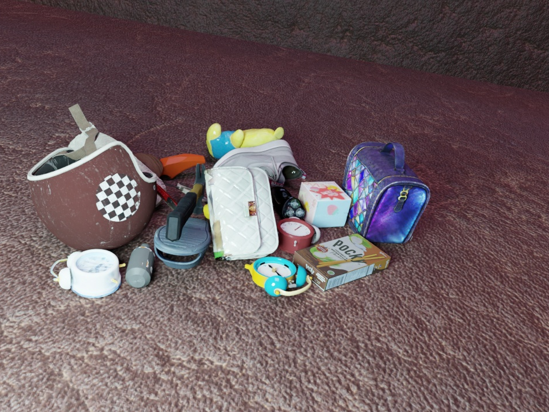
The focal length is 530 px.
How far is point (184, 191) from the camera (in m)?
1.23
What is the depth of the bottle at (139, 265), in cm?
99.3
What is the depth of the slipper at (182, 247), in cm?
104.5
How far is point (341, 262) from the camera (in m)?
1.10
